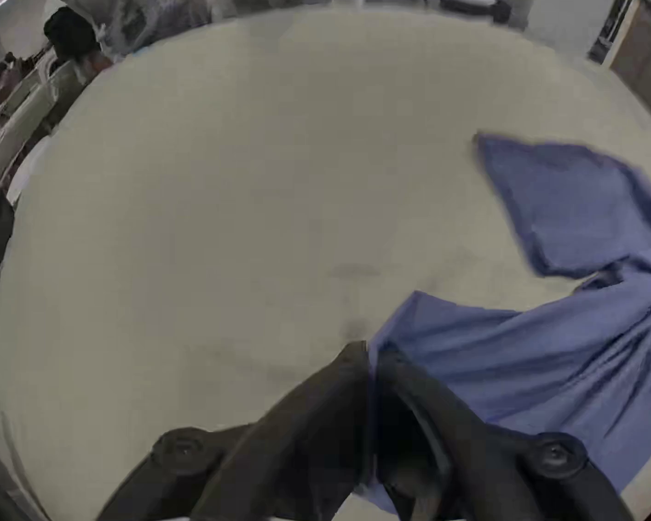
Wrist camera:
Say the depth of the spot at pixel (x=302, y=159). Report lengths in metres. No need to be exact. That's 0.25 meters.
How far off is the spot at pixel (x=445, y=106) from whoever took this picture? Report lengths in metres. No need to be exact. It's roughly 0.27 meters from the lens.
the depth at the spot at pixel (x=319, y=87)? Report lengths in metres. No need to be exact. 0.30 meters from the camera.
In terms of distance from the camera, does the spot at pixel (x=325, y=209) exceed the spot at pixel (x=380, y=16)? nope
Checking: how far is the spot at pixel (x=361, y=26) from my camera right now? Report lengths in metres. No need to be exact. Roughly 0.41 meters from the viewpoint.
